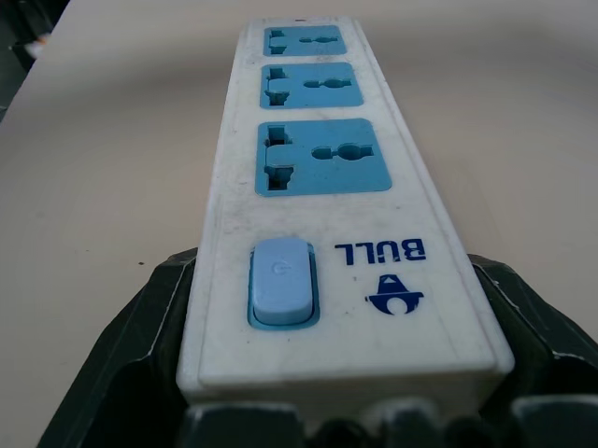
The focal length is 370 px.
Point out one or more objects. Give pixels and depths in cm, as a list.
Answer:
- pale blue switch [280, 281]: 6.6 cm

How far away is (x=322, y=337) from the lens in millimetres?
62

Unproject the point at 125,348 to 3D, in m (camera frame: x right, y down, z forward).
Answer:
(-0.027, 0.020, 0.058)

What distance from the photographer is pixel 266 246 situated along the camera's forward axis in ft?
0.23

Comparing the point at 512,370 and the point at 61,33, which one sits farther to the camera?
the point at 61,33

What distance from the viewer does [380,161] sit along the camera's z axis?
9.3 centimetres

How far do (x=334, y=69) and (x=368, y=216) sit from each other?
75 millimetres

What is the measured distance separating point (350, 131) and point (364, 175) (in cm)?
2.0

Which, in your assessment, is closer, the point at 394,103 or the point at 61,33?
the point at 394,103

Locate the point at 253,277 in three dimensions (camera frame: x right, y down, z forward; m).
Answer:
(-0.007, 0.010, 0.066)

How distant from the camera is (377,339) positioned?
61 mm

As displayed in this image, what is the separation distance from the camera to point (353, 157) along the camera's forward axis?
0.332 ft

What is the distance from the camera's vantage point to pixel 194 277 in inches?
2.75

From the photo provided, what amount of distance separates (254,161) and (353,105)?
40 millimetres

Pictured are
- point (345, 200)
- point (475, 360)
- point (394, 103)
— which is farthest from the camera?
point (394, 103)

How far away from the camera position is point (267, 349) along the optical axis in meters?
0.06

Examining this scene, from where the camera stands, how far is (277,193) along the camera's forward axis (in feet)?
0.28
